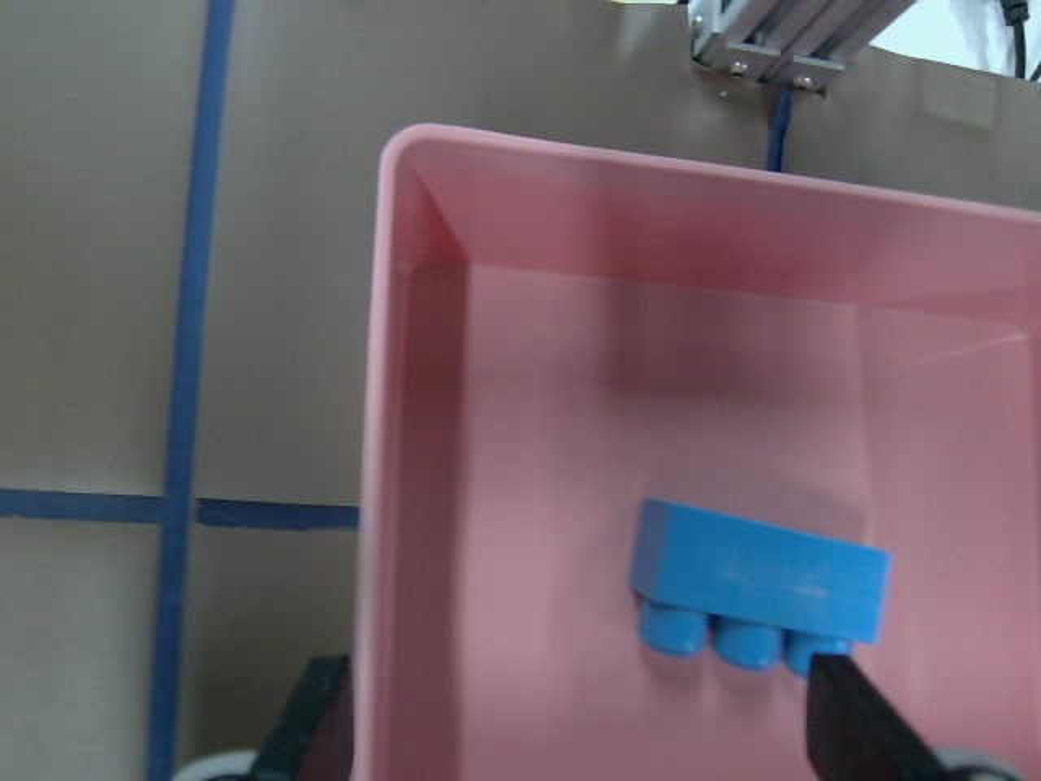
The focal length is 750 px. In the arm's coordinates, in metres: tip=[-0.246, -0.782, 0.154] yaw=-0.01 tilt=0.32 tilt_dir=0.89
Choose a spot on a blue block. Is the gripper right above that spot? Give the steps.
Blue block: at (792, 594)
Going straight down, the gripper lands at: (486, 587)
Error right in the image ~ 0.116 m
Error up in the image ~ -0.005 m
Image right, in the arm's axes = (cos(yaw), sin(yaw)) = (cos(-0.01), sin(-0.01)) = (1.000, -0.010)
Image up, in the arm's axes = (-sin(yaw), cos(yaw)) = (0.010, 1.000)
Move = error right * image right + error up * image up = 0.116 * (1.000, -0.010) + (-0.005) * (0.010, 1.000) = (0.116, -0.006) m
Goal = tip + move = (-0.246, -0.782) + (0.116, -0.006) = (-0.130, -0.788) m
Length of the move = sqrt(0.116**2 + (-0.006)**2) = 0.116 m
Lined up (within 0.02 m)? 0.116 >= 0.02, so no
